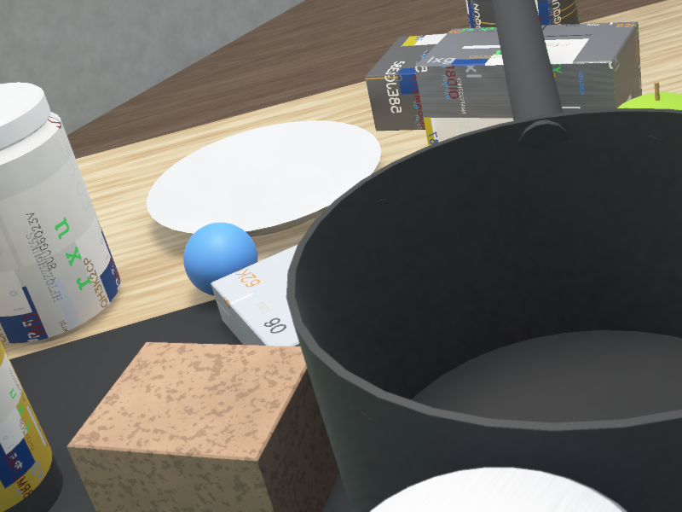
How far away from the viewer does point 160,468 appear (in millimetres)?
367

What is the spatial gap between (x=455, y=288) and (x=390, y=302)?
1.51 inches

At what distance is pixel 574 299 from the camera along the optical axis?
0.458m

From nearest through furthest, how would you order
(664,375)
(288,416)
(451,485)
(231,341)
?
(451,485) → (288,416) → (664,375) → (231,341)

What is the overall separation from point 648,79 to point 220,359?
44.4 cm

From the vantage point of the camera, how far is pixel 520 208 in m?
0.436

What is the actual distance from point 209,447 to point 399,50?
0.453 metres

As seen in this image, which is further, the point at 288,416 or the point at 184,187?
the point at 184,187

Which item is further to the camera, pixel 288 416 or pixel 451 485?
pixel 288 416

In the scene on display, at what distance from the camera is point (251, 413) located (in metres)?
0.371

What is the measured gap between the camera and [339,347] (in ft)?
1.282

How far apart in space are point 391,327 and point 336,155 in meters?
0.277

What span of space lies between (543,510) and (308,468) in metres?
0.177

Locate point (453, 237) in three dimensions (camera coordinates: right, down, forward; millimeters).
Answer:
(50, -8, 434)

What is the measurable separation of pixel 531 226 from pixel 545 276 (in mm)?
27

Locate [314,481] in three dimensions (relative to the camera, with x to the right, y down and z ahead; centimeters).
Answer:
(-1.1, 9.2, 39.7)

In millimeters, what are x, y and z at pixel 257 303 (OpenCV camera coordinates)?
(-43, 24, 505)

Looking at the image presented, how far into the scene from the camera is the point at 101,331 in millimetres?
565

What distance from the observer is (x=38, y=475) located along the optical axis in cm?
43.4

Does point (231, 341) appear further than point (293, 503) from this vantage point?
Yes

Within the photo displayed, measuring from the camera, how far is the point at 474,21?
2.292ft

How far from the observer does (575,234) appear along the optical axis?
440mm

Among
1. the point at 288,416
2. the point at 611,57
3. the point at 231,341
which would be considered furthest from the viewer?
the point at 611,57
